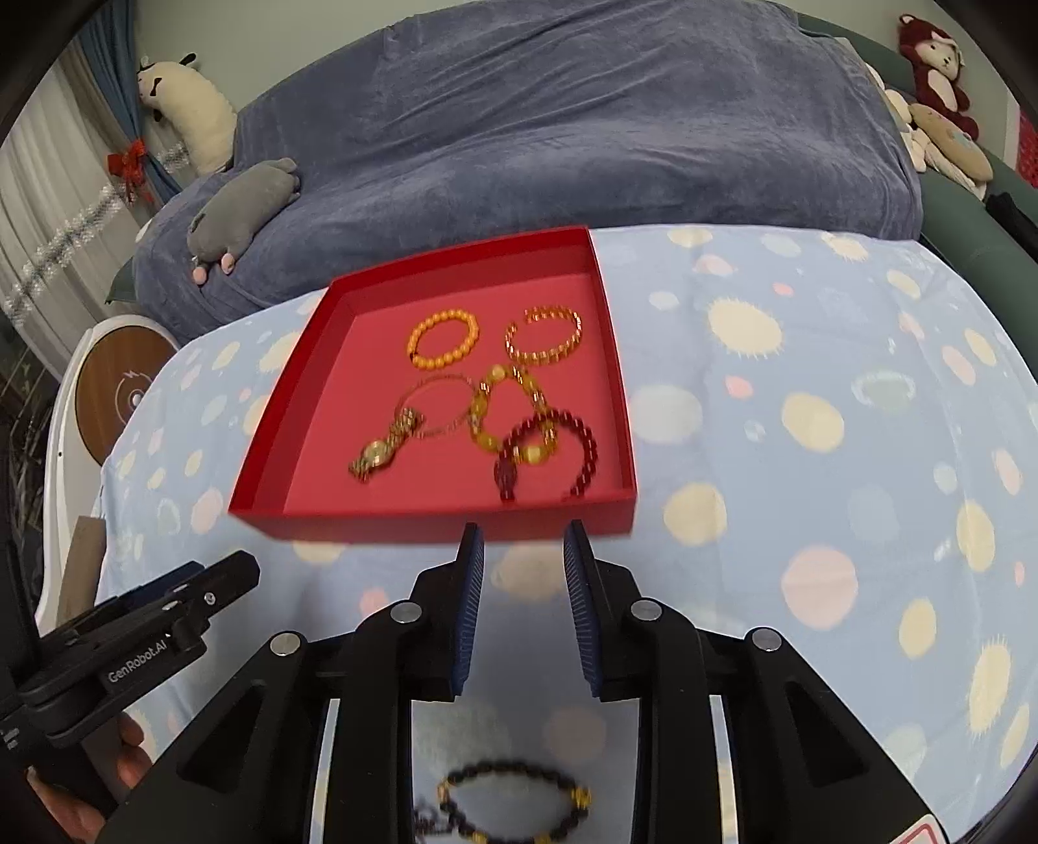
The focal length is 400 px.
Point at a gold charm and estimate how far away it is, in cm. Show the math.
Position in the image: (376, 455)
Endpoints: (355, 476), (418, 412)
Size in pixels = √((418 - 355)² + (476 - 412)²) = 90 px
Actual size ≈ 6.1 cm
Depth = focal length × actual size / size in pixels = 400 × 6.1 / 90 = 27.1 cm
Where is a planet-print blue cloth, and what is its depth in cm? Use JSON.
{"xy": [834, 414], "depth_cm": 20.6}
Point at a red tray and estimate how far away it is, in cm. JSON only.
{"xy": [344, 379], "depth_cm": 31.8}
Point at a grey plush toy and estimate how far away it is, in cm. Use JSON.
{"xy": [250, 200], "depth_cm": 81.3}
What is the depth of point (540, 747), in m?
0.145
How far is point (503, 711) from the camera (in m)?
0.159
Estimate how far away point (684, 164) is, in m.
0.621
